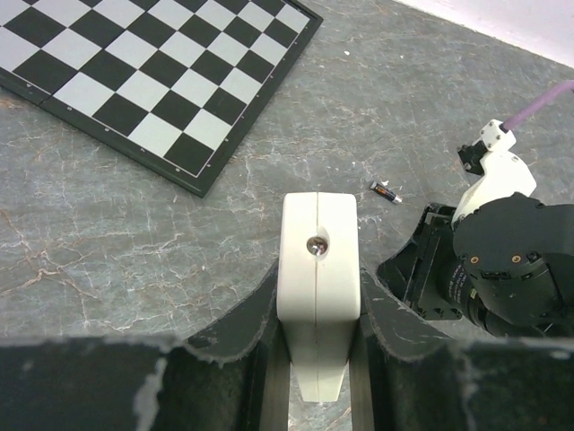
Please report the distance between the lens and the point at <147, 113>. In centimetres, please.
It's roughly 38.4 centimetres from the lens.
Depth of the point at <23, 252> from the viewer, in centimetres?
I'd say 32.8 centimetres.
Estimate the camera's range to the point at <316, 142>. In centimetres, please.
Around 46.0 centimetres.
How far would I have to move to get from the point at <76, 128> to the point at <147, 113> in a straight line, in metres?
Around 0.061 metres.
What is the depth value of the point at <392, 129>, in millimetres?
509 millimetres or so.
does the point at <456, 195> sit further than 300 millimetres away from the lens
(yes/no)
yes
